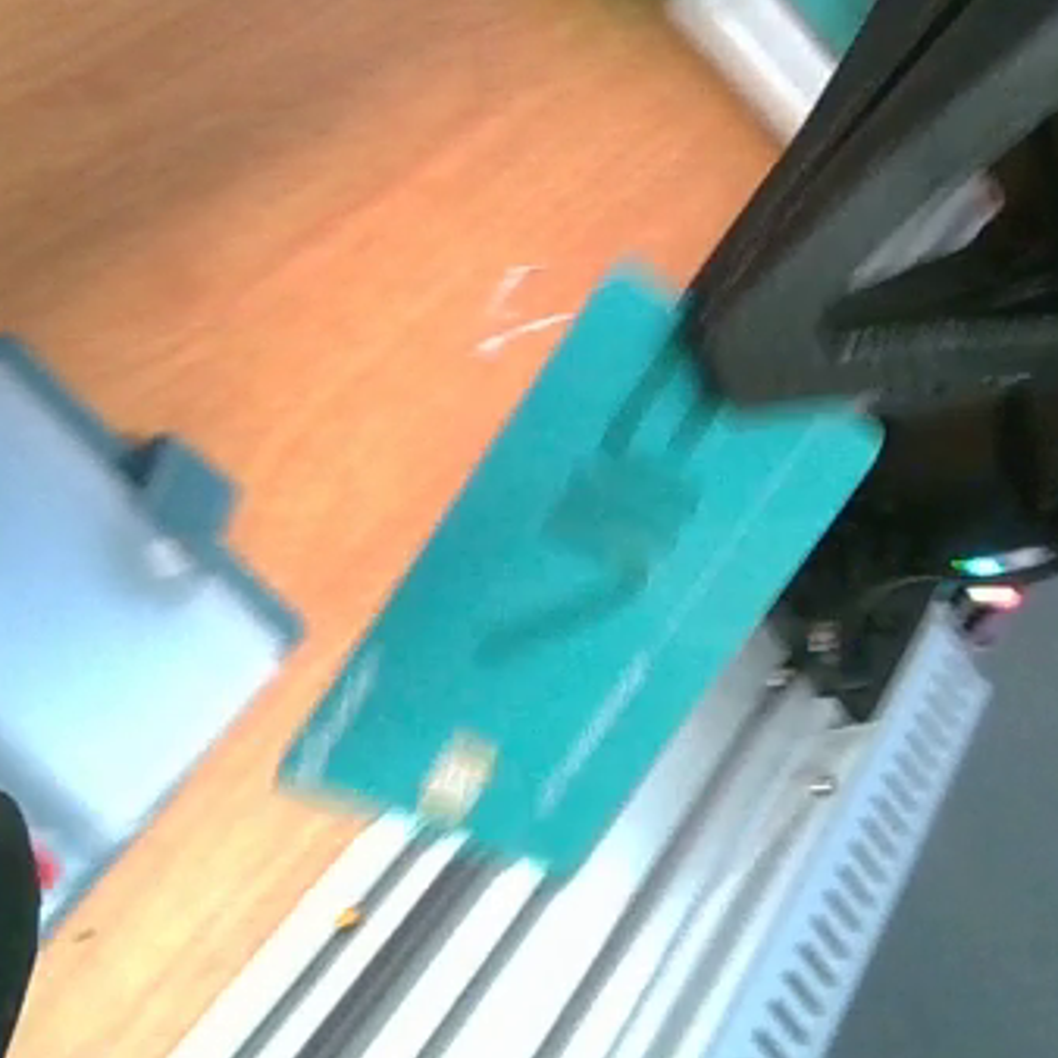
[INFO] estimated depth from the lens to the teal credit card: 17 centimetres
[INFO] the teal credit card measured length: 7 centimetres
